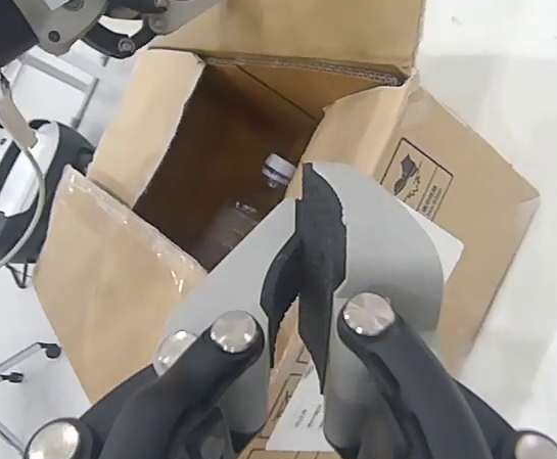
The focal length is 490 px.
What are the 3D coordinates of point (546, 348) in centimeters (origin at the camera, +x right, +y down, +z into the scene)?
(15.7, 7.2, 28.4)

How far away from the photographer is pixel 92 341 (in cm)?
32.1

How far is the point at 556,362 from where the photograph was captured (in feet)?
0.912

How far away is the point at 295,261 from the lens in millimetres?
111

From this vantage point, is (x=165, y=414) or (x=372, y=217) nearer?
(x=165, y=414)

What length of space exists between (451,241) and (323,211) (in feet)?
0.564

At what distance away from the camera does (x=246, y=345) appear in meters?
0.083

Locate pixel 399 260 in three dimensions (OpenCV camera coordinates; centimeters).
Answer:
(2.2, 0.6, 9.4)

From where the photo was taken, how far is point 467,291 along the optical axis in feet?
0.943

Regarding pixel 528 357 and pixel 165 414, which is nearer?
pixel 165 414

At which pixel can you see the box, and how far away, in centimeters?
(459, 193), 25.0 centimeters

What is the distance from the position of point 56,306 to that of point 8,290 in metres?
2.754

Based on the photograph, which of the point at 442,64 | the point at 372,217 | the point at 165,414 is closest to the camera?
the point at 165,414

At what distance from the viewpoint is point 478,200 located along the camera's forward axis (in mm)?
262

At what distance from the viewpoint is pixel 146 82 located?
0.392 m

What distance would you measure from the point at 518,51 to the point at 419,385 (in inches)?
13.73

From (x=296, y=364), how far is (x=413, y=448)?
16.1cm

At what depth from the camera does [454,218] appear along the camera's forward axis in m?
0.255
